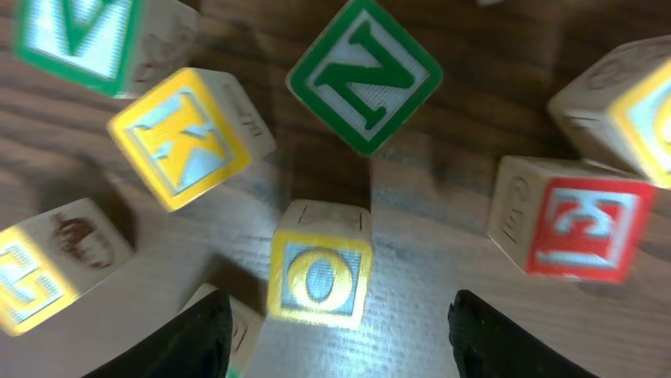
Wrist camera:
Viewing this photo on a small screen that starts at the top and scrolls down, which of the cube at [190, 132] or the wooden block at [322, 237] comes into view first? the cube
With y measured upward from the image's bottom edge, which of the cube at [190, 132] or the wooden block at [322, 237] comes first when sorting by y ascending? the wooden block
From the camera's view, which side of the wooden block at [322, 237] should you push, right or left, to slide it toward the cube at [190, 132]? right
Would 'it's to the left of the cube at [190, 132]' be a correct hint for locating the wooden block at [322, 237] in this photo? no
